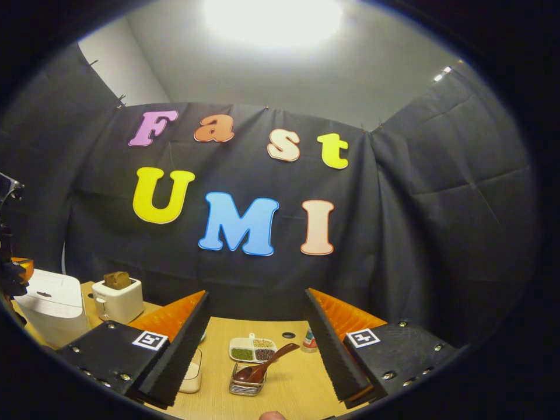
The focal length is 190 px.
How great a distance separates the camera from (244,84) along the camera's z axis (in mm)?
1966

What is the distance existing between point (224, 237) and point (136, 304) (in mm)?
525

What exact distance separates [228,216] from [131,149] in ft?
2.498

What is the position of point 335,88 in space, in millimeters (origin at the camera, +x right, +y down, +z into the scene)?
(783, -1743, 1843)

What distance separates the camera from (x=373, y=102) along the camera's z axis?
74.35 inches

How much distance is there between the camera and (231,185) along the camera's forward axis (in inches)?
34.75

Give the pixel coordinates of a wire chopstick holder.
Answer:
(246, 382)

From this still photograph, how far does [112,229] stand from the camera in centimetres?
67.7

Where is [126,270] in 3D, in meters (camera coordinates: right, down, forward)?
(-0.765, 0.357, 0.663)

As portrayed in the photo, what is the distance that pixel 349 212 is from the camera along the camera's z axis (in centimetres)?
94.5

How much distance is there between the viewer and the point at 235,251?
2.670 ft

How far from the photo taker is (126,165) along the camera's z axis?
2.476 feet

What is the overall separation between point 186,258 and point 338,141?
3.803ft

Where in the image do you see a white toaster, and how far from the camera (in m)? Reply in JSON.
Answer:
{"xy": [116, 298], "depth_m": 0.344}

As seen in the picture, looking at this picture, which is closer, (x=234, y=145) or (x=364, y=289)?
(x=364, y=289)

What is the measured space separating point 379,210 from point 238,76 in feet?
7.951

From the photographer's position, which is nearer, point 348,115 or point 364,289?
point 364,289

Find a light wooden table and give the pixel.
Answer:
[289,385]

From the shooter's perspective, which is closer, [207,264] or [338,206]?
[207,264]

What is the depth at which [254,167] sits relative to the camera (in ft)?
3.060

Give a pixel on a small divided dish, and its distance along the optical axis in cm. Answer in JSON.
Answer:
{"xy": [252, 350], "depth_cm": 44.4}

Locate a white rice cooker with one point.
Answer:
(52, 303)
